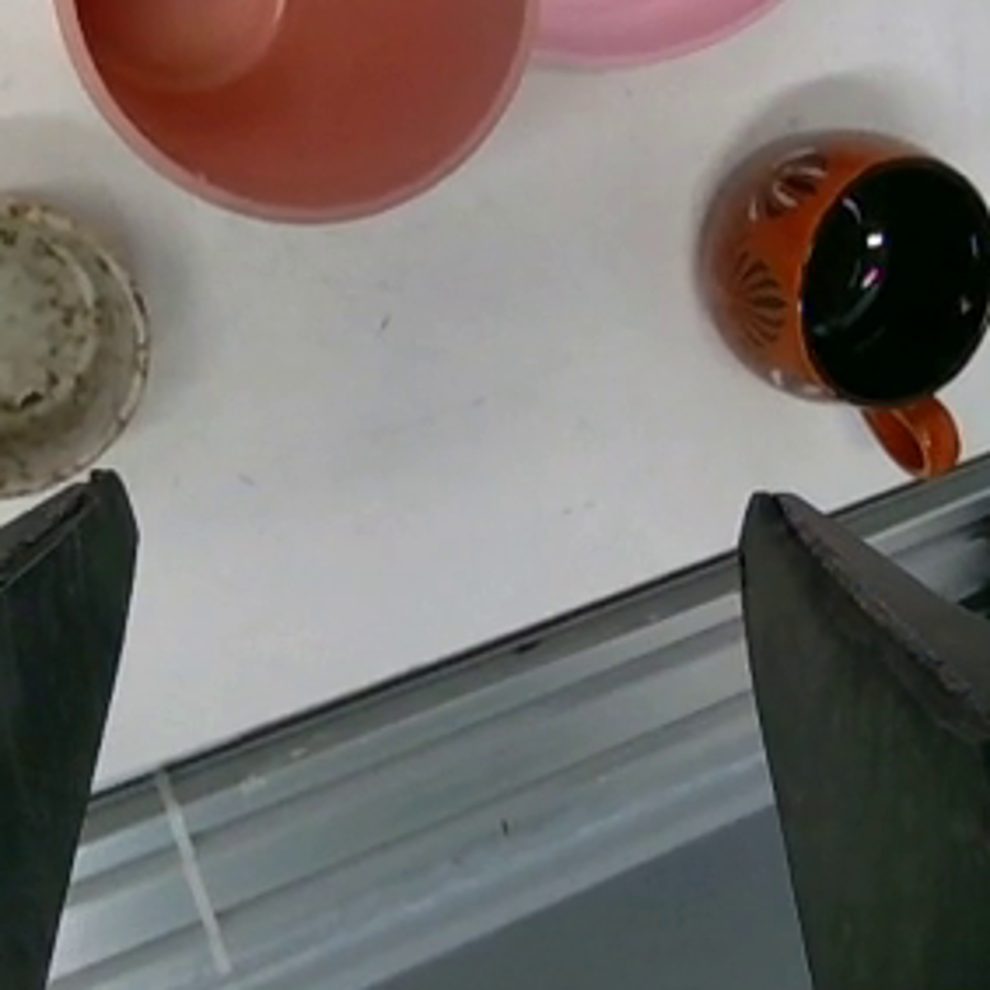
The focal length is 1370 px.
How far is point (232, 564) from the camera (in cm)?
39.6
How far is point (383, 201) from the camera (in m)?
0.253
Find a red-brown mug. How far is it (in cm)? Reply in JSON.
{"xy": [900, 274], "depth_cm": 42.6}
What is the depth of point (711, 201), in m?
0.430
